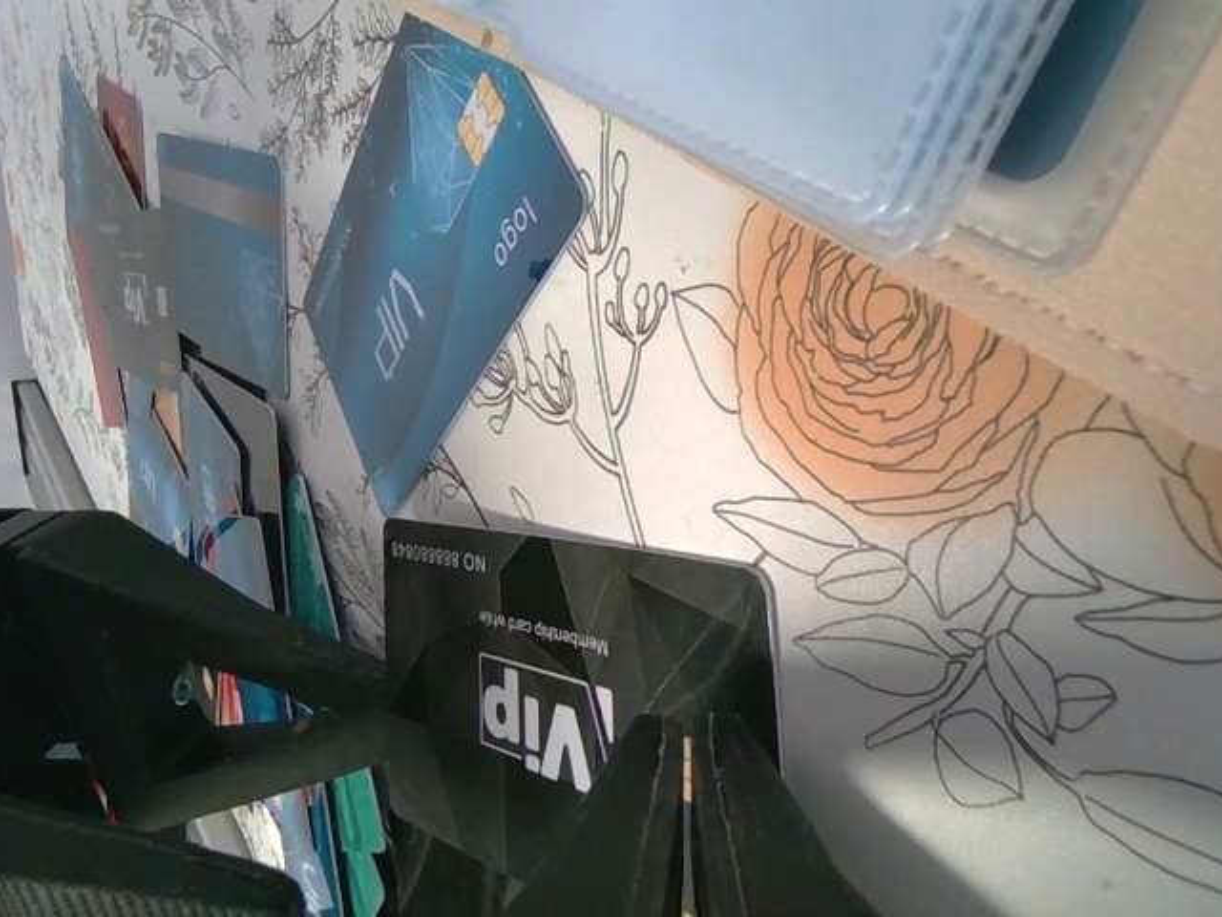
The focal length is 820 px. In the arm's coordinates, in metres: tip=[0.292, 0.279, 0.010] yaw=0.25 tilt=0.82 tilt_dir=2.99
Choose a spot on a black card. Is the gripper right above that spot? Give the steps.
Black card: pixel (558, 635)
Where the gripper would land: (725, 744)
Offset right in the image ~ -0.028 m
Offset up in the image ~ 0.007 m
Image right, in the arm's axes = (cos(yaw), sin(yaw)) = (cos(0.25), sin(0.25)) = (0.969, 0.247)
Image up, in the arm's axes = (-sin(yaw), cos(yaw)) = (-0.247, 0.969)
Move = offset right * image right + offset up * image up = -0.028 * (0.969, 0.247) + 0.007 * (-0.247, 0.969) = (-0.029, 0.000) m
Target = tip + move = (0.292, 0.279) + (-0.029, 0.000) = (0.263, 0.279) m
Distance to move = sqrt((-0.029)**2 + 0.000**2) = 0.029 m
Lined up (within 0.02 m)? 0.029 >= 0.02, so no
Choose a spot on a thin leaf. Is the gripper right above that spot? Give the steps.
Thin leaf: pixel (879, 650)
Where the gripper would land: (725, 744)
Offset right in the image ~ 0.021 m
Offset up in the image ~ 0.017 m
Image right, in the arm's axes = (cos(yaw), sin(yaw)) = (cos(0.25), sin(0.25)) = (0.969, 0.247)
Image up, in the arm's axes = (-sin(yaw), cos(yaw)) = (-0.247, 0.969)
Move = offset right * image right + offset up * image up = 0.021 * (0.969, 0.247) + 0.017 * (-0.247, 0.969) = (0.016, 0.022) m
Target = tip + move = (0.292, 0.279) + (0.016, 0.022) = (0.308, 0.301) m
Distance to move = sqrt(0.016**2 + 0.022**2) = 0.027 m
Lined up (within 0.02 m)? 0.027 >= 0.02, so no
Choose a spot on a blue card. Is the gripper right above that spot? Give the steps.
Blue card: pixel (216, 180)
Where the gripper would land: (725, 744)
Offset right in the image ~ -0.166 m
Offset up in the image ~ 0.089 m
Image right, in the arm's axes = (cos(yaw), sin(yaw)) = (cos(0.25), sin(0.25)) = (0.969, 0.247)
Image up, in the arm's axes = (-sin(yaw), cos(yaw)) = (-0.247, 0.969)
Move = offset right * image right + offset up * image up = -0.166 * (0.969, 0.247) + 0.089 * (-0.247, 0.969) = (-0.183, 0.045) m
Target = tip + move = (0.292, 0.279) + (-0.183, 0.045) = (0.109, 0.324) m
Distance to move = sqrt((-0.183)**2 + 0.045**2) = 0.188 m
Lined up (within 0.02 m)? 0.188 >= 0.02, so no
